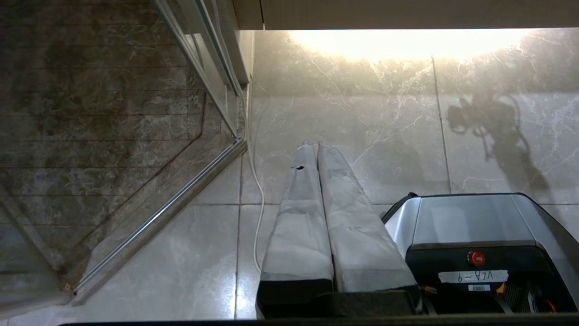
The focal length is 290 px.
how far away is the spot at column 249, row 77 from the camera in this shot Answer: about 86.5cm
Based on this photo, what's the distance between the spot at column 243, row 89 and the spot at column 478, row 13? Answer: about 60.0cm
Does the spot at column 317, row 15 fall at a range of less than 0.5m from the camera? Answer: no
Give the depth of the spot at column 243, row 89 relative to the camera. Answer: about 85.6cm
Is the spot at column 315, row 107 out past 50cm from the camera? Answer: yes
